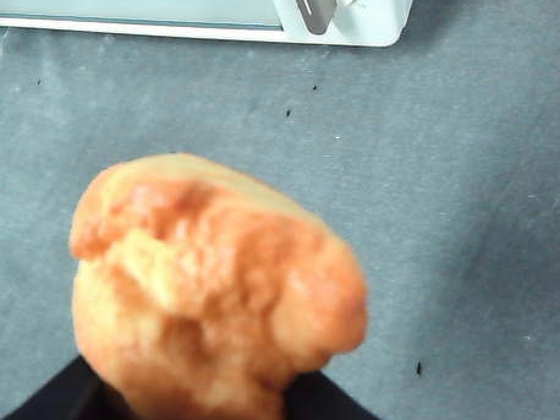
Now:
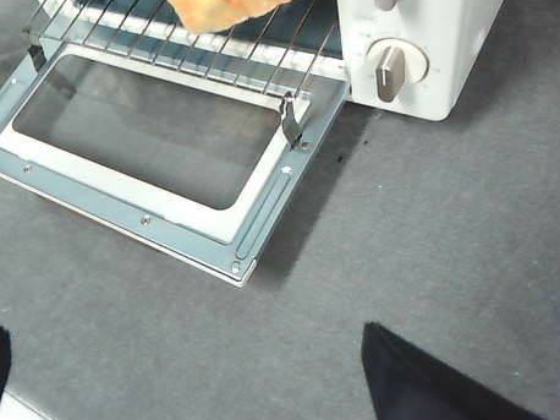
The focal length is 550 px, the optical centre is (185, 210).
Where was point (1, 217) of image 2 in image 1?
out of view
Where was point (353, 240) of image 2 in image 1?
[315, 206]
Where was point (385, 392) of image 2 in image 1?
on the gripper
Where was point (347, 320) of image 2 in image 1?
hidden
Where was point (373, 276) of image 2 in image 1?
hidden
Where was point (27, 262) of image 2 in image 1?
out of view
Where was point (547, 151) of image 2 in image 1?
[528, 57]
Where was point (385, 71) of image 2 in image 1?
out of view
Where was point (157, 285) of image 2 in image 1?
hidden
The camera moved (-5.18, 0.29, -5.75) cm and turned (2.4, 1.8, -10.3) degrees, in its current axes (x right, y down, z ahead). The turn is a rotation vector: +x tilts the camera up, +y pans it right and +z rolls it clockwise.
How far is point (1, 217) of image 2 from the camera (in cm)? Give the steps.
In image 1: out of view, so can't triangulate
Depth by eye ≈ 47.6 cm
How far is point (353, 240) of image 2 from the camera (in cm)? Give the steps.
In image 1: (315, 206)
Lens distortion: small
Corrected for the turn = (315, 206) rotated by (-2.4, -1.8, 10.3) degrees = (294, 251)
Parallax in x = 294 - 353 = -59 px
Pixels from centre = 294 - 185 = 109 px
Depth = (focal length · move right - pixels from centre · move ahead) / parallax = (550 · (-5.18) - 109 · (-5.75)) / (-59) = (-2849 - (-626.75)) / (-59) = -2222.25 / (-59) = 37.7 cm
